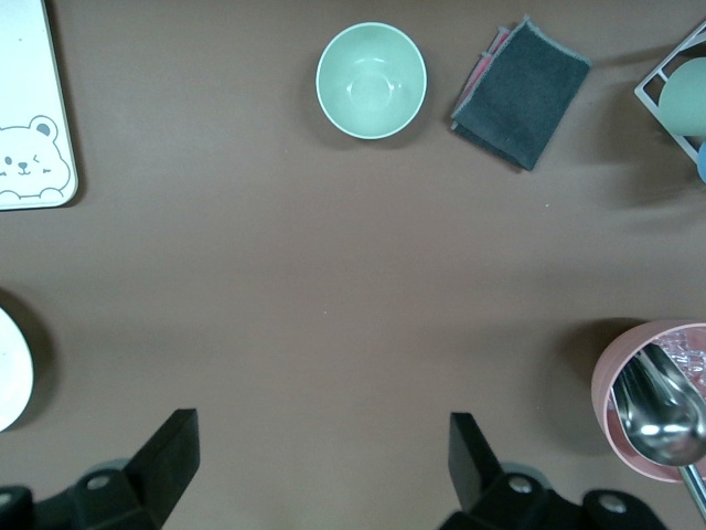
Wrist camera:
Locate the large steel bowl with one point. This photo doesn't show any large steel bowl.
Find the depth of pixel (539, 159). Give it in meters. 0.518 metres
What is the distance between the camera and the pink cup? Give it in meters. 0.508 metres
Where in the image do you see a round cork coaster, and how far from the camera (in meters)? I can't spot any round cork coaster.
